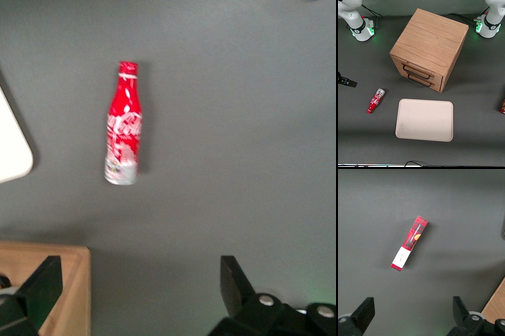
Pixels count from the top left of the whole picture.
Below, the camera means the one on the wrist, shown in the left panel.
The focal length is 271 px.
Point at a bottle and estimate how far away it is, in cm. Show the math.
Position in the image: (122, 124)
Edge pixels: (121, 185), (127, 62)
Span in pixels = sqrt((127 - 121)**2 + (185 - 62)**2) = 123 px
Actual span ~ 18.8 cm
Distance = focal length * actual span / span in pixels = 271 * 18.8 / 123 = 41.4 cm
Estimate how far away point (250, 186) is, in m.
0.495
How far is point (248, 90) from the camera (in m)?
0.436
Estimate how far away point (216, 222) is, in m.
0.521
